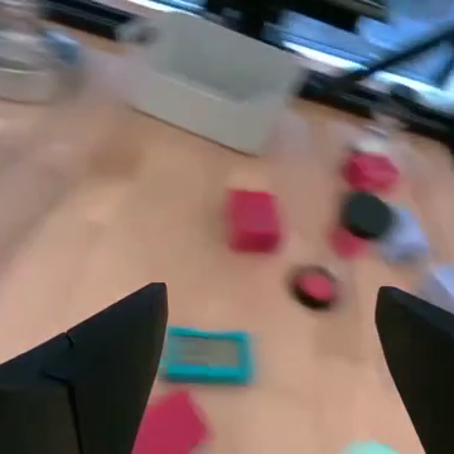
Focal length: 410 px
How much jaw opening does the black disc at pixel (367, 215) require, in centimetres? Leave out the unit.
3.5

